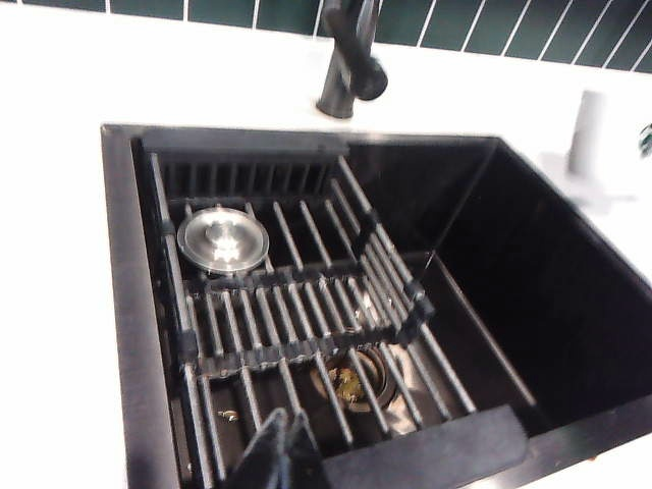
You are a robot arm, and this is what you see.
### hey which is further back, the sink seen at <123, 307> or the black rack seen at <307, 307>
The black rack.

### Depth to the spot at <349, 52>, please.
About 0.452m.

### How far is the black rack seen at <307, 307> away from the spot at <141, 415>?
About 0.206m.

